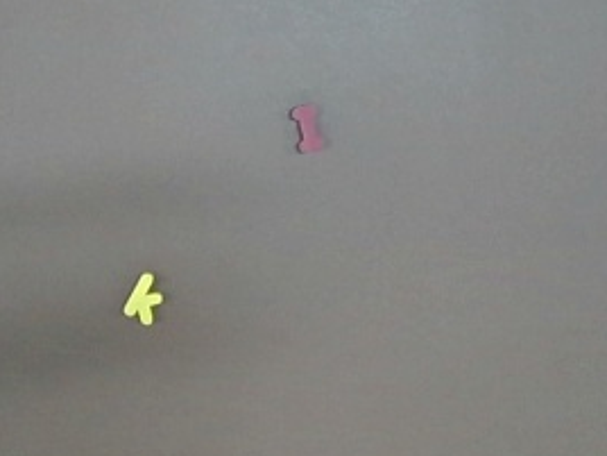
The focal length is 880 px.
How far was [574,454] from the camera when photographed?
67.4 centimetres

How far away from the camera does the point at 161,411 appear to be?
63.7 cm

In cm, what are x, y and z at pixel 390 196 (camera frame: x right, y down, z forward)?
(6.1, -2.3, 62.6)

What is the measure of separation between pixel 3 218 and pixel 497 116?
35.3 centimetres

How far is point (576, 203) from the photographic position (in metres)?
0.640

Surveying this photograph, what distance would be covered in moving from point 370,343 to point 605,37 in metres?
0.272

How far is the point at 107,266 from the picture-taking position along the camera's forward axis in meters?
0.614

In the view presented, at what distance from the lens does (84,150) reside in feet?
1.963

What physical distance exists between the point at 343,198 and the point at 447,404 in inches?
6.83

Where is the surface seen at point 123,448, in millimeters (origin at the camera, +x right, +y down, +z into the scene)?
(-132, 160, 639)

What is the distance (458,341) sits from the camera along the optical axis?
2.132ft

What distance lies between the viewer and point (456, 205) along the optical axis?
63.2 centimetres

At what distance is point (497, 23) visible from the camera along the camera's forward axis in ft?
2.004

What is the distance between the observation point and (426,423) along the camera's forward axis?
0.659 metres

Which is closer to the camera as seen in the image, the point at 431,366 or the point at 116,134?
the point at 116,134

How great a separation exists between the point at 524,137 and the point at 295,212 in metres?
0.170

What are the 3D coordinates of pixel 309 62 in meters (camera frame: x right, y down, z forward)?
(0.003, -0.114, 0.603)

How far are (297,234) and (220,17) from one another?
0.160 meters

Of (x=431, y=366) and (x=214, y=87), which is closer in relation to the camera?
(x=214, y=87)

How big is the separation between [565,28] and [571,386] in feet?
0.857
